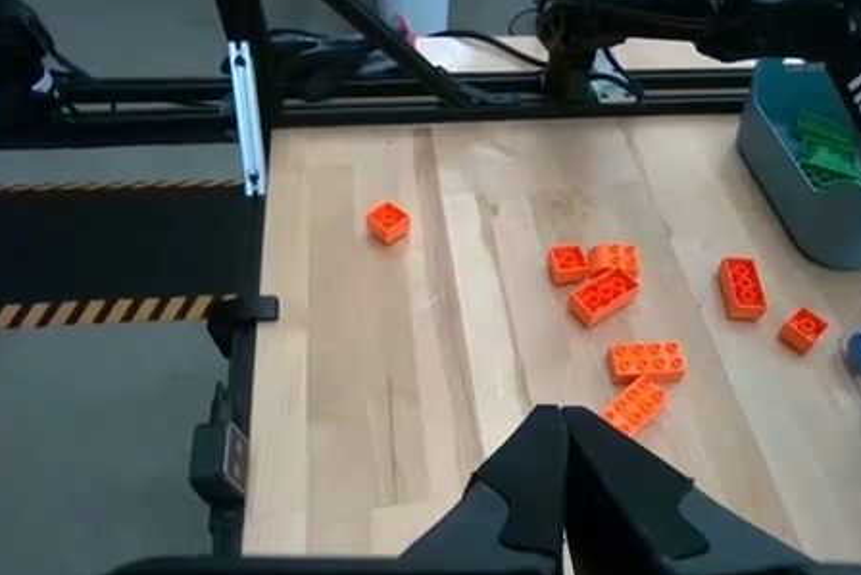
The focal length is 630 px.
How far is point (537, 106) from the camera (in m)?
0.754
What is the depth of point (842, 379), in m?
0.580
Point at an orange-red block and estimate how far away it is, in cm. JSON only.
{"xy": [606, 295], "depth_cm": 58.8}
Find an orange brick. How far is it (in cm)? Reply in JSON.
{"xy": [387, 220], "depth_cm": 61.8}
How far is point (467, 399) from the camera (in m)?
0.533
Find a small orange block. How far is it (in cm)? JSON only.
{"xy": [652, 360], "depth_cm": 55.1}
